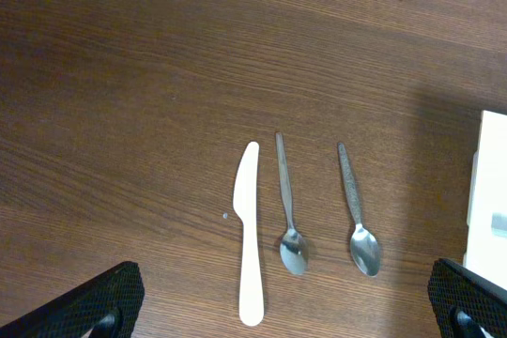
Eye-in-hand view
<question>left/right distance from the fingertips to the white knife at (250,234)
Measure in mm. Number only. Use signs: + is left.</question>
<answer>37</answer>
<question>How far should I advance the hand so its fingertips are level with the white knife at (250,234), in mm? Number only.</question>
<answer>168</answer>
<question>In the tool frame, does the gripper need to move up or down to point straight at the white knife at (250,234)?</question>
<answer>down</answer>
